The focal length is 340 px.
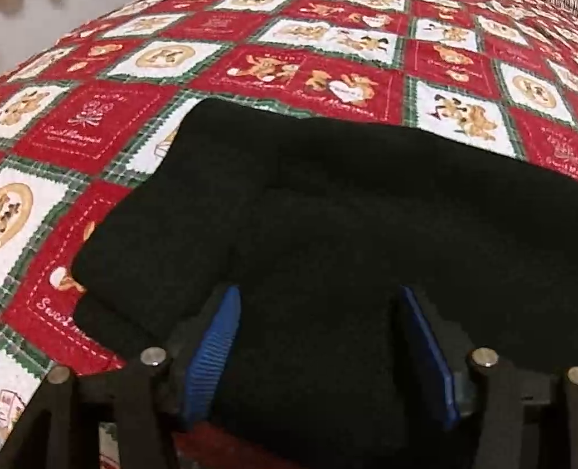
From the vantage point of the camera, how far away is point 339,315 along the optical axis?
0.370 ft

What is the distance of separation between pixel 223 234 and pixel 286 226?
24 millimetres

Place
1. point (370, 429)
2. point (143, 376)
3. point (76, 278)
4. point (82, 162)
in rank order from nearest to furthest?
point (143, 376), point (370, 429), point (76, 278), point (82, 162)

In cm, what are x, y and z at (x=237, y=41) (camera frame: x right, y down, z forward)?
(-5.2, -17.8, 28.0)

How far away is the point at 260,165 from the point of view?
14.3 centimetres

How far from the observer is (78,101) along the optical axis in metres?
0.215

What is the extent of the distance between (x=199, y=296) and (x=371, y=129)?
10.2 cm

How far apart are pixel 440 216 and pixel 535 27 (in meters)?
0.649

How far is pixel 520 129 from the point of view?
208 mm

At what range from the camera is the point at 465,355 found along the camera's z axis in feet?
0.243

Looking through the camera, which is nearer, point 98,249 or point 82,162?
point 98,249

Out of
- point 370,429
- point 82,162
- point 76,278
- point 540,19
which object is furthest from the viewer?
point 540,19

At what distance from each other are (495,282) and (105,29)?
0.468m

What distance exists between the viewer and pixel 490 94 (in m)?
0.237

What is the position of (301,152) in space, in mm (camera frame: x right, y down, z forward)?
(5, -35, 144)

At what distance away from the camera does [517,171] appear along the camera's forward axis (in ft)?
0.434

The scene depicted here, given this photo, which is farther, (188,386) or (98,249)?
(98,249)

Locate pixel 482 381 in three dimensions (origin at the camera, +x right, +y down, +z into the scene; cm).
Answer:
(4.4, 3.6, 6.5)

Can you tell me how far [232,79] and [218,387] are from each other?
0.693ft

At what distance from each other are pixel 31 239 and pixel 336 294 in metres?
0.156

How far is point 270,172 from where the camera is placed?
0.468ft

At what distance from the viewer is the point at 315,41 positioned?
282mm

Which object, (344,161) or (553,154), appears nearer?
(344,161)
